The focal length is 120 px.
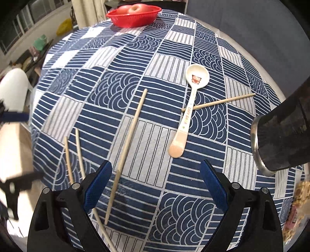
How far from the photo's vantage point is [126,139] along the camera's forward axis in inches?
5.64

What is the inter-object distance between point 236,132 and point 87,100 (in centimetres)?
23.7

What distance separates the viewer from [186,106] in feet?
0.532

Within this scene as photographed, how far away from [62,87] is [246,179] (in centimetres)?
35.6

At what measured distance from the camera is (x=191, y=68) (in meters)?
0.176

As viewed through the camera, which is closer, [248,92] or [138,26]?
[248,92]

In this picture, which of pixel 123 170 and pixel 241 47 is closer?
pixel 123 170

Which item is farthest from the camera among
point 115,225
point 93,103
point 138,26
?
point 138,26

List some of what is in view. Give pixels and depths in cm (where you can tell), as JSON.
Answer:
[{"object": "long chopstick", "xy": [132, 135], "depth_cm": 14.5}, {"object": "black cylindrical holder", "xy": [280, 139]}, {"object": "blue-and-white tablecloth", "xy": [135, 64], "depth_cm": 19.3}, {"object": "cream spoon", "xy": [191, 108], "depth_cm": 14.9}]

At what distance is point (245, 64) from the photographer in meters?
0.225

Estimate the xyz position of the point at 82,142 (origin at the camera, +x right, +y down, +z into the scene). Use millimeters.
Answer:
(-96, 19, 139)

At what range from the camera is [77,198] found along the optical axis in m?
0.055

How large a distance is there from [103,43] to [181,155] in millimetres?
312

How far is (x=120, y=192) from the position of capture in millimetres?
120

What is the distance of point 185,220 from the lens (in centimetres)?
10.9

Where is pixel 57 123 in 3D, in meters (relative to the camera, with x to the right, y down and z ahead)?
(-0.156, -0.008, 0.147)

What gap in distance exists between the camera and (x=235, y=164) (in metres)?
0.134

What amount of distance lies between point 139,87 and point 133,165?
11.2 centimetres
